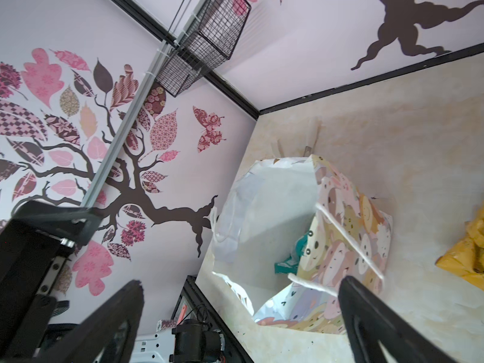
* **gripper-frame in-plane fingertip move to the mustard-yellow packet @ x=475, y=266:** Right 29.9 centimeters, then down 12.7 centimeters
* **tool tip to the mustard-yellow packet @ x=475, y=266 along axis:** 11.4 centimeters
